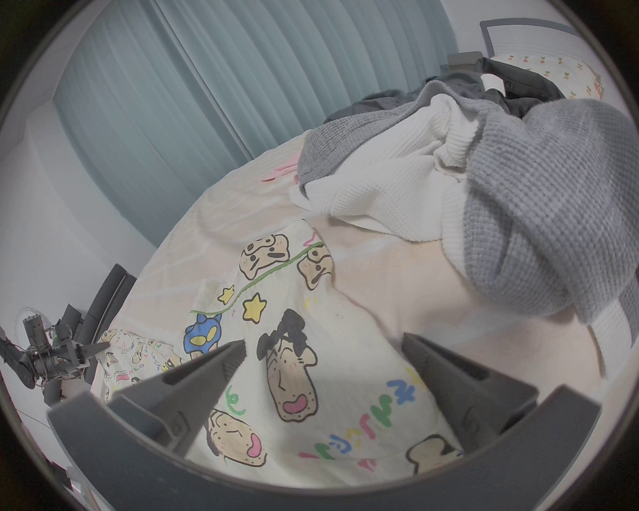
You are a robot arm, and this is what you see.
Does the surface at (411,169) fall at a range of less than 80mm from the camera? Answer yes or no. No
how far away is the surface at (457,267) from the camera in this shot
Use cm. About 8.1cm.
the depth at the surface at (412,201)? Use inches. 4.1in or so.
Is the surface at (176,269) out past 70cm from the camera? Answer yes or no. No
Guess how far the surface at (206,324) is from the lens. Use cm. The camera is 13.5cm from the surface at (206,324).
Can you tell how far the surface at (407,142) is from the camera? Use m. Roughly 0.100m from the viewpoint.
